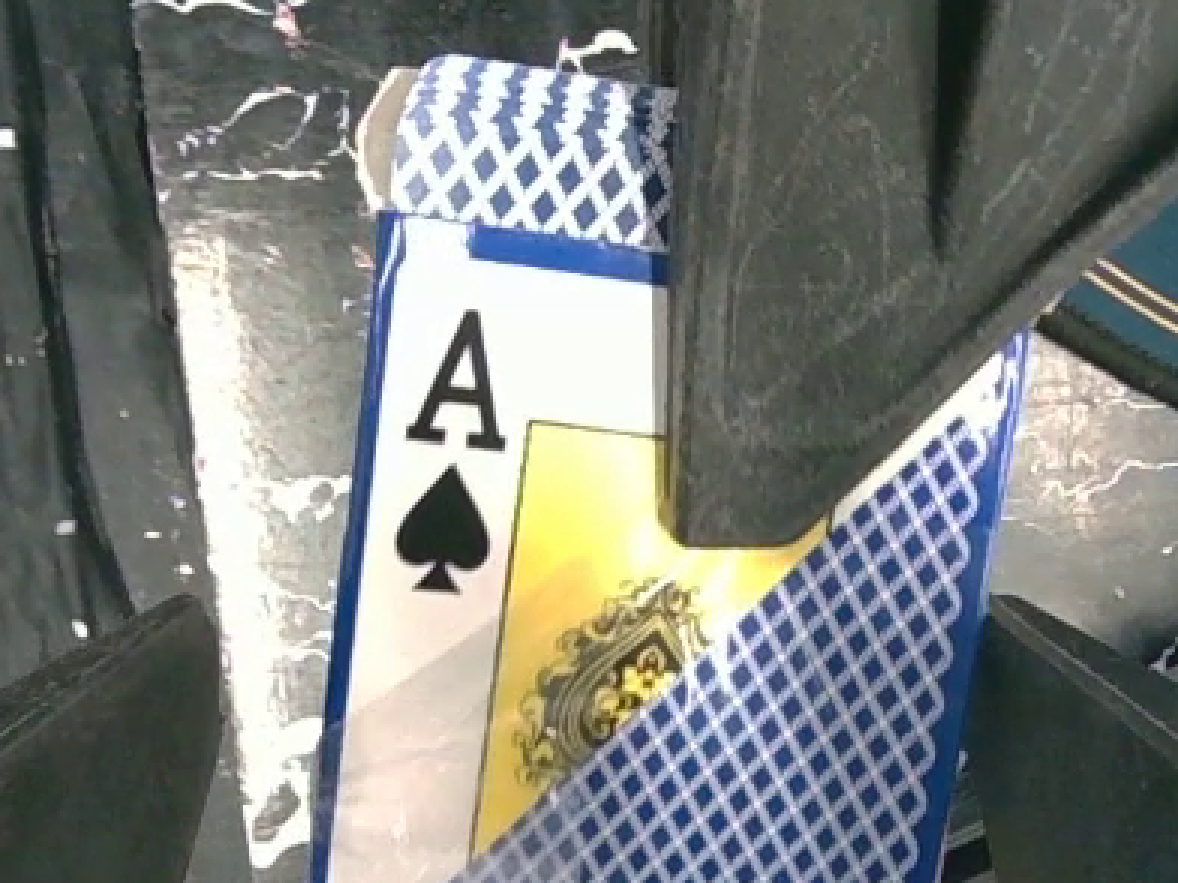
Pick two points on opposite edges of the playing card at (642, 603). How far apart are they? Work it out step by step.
True size: about 6.2 cm
Opposite edges: (348, 555), (968, 657)
Apparent size = sqrt((968 - 348)^2 + (657 - 555)^2) = 628 px
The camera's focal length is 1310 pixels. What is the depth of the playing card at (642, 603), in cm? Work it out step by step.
Depth = focal length * true size / apparent size = 1310 * 6.2 / 628 = 12.9 cm
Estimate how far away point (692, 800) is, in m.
0.129
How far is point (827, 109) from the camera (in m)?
0.109
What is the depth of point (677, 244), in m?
0.115
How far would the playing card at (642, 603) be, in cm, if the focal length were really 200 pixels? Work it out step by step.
Depth = focal length * true size / apparent size = 200 * 6.2 / 628 = 2.0 cm
